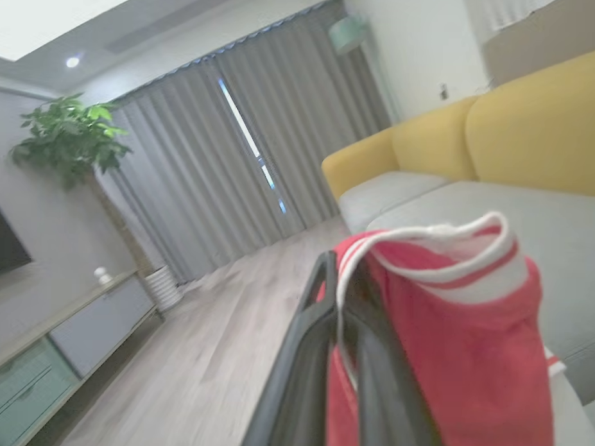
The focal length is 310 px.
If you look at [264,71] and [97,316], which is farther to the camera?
[264,71]

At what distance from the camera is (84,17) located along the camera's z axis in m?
2.510

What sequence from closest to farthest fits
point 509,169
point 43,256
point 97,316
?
point 509,169
point 97,316
point 43,256

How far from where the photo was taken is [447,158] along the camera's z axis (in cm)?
159.5

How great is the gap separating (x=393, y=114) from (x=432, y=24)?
1.401m

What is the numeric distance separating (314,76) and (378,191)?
200.4cm

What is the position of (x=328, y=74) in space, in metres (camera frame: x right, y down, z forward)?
(0.332, -1.568, 3.347)

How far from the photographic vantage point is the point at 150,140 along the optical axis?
351.9 centimetres

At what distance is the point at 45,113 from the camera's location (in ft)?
8.644

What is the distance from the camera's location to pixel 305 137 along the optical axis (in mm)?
3467

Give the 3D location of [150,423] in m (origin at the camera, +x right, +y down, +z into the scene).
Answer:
(-0.638, 0.872, 1.391)

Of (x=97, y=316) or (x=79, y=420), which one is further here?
(x=97, y=316)

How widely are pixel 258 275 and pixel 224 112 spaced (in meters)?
1.811

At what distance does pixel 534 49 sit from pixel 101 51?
339.8 centimetres

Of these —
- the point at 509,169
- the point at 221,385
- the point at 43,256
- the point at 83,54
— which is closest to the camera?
the point at 509,169

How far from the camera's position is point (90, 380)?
2205mm

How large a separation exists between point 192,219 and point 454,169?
288.4 centimetres

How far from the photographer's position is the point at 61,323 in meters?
1.840

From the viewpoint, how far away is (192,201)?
3623mm

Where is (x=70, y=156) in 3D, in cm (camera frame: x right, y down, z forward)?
(-175.2, -51.8, 265.1)

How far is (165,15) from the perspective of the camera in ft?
9.605

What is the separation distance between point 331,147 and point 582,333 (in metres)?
3.236

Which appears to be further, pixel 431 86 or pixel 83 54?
pixel 83 54
